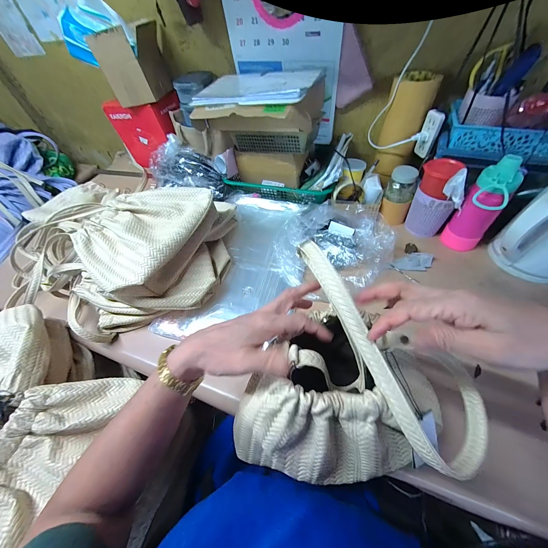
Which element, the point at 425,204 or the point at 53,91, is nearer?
the point at 425,204

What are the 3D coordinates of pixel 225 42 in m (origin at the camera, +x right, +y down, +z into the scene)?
(-0.143, -0.687, 0.699)

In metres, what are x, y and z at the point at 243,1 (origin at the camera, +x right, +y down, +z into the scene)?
(-0.075, -0.676, 0.585)

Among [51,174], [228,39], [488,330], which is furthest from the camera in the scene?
[51,174]

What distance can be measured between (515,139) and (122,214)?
2.803ft

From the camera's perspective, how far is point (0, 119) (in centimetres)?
118.5

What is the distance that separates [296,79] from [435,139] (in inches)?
14.46

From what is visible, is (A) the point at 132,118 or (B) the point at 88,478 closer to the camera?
(B) the point at 88,478

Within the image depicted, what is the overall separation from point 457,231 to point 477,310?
0.502 meters

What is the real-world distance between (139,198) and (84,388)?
399mm

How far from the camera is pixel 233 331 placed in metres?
0.239

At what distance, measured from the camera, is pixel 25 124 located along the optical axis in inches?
47.10

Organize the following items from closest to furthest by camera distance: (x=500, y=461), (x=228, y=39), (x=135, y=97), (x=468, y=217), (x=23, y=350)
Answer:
1. (x=500, y=461)
2. (x=23, y=350)
3. (x=468, y=217)
4. (x=228, y=39)
5. (x=135, y=97)

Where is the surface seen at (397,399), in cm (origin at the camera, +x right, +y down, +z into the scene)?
(11.4, 11.6, 21.7)

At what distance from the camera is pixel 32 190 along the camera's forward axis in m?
0.938

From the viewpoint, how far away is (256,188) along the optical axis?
0.738m

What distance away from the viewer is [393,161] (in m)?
0.665

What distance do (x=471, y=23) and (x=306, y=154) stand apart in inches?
16.85

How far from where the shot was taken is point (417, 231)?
62.9 centimetres

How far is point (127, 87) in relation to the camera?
2.376 ft

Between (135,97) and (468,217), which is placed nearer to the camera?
(468,217)

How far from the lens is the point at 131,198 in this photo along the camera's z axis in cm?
55.1

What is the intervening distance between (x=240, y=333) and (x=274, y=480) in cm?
20.8
